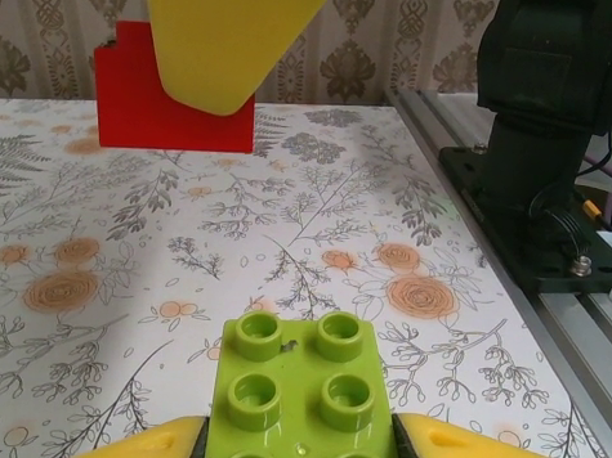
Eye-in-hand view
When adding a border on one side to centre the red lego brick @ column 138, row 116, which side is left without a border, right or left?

right

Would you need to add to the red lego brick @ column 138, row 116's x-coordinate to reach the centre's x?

yes

